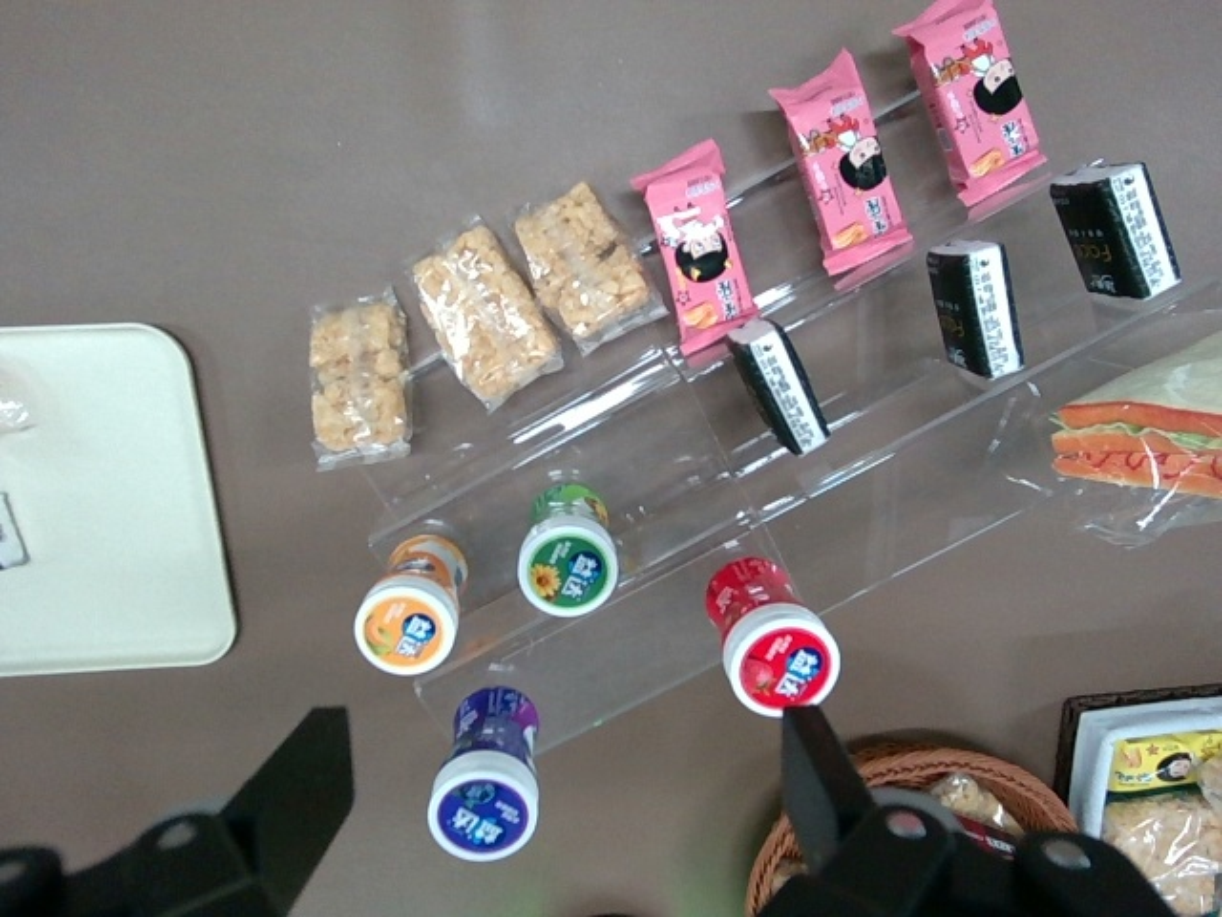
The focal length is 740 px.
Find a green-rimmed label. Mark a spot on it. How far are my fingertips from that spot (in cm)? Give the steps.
Where the fingertips would meet: at (573, 712), depth ≈ 15.5 cm
Green-rimmed label: at (566, 566), depth ≈ 40.4 cm
Ahead = object depth - fingertip depth = 40.4 - 15.5 = 24.9 cm
Right of the fingertips ≈ -2.0 cm
Down from the fingertips ≈ 0.5 cm
Total distance = √(ahead² + right² + down²) = √(24.9² + (-2.0)² + 0.5²) = 25.0 cm
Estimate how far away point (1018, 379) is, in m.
0.421
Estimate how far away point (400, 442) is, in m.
0.497
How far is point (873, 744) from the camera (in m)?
0.642
